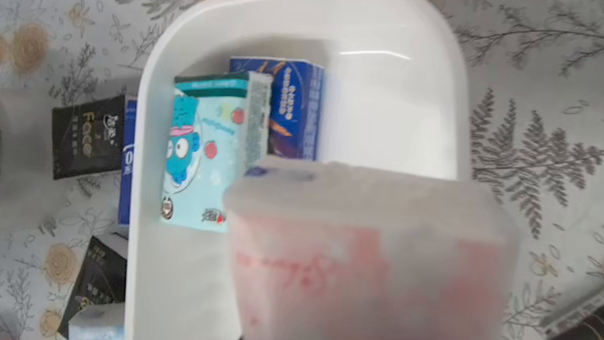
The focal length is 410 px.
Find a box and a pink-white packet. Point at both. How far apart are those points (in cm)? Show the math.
Box: pixel (217, 137), depth ≈ 19.6 cm
Pink-white packet: pixel (375, 259), depth ≈ 6.2 cm
Gap in the image plane ≈ 7.0 cm
Depth gap = 19.6 - 6.2 = 13.4 cm
Distance = √(gap in the image plane² + depth gap²) = √(7.0² + 13.4²) = 15.1 cm
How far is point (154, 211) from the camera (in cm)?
21.2
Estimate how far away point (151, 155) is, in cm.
21.1
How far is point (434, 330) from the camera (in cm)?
6.4
